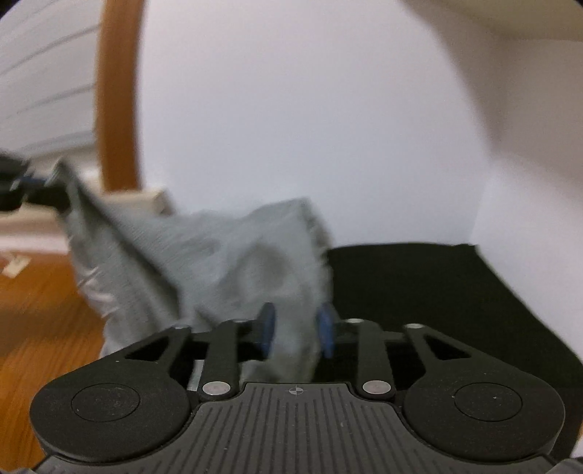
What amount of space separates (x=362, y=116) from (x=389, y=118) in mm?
40

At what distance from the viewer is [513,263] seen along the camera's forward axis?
32.3 centimetres

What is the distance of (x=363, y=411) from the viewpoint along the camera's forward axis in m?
0.048

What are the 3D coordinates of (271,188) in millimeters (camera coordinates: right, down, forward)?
(-26, -81, 377)

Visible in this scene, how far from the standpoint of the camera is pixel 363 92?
322 millimetres

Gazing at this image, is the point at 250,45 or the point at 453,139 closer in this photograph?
the point at 250,45

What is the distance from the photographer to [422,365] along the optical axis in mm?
61

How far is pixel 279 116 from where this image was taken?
0.336m

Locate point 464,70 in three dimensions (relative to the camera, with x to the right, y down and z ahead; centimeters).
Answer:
(26.6, -26.9, 29.6)

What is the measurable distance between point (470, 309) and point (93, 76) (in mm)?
648

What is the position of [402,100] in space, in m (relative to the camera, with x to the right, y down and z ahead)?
(0.156, -0.204, 0.326)

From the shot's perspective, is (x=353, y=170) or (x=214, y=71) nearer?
(x=214, y=71)

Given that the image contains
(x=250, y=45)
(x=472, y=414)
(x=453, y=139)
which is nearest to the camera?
(x=472, y=414)

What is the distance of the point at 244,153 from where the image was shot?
0.354m

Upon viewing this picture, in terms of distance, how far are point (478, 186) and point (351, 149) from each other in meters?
0.236

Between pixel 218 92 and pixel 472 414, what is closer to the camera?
pixel 472 414

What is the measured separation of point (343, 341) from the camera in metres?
0.084

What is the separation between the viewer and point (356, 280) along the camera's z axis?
0.286 meters

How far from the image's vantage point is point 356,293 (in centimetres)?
26.7

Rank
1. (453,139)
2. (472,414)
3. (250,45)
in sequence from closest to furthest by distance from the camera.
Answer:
(472,414), (250,45), (453,139)

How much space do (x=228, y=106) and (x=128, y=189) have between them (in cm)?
18.6

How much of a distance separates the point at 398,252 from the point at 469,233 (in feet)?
0.661

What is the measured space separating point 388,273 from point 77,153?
578 millimetres
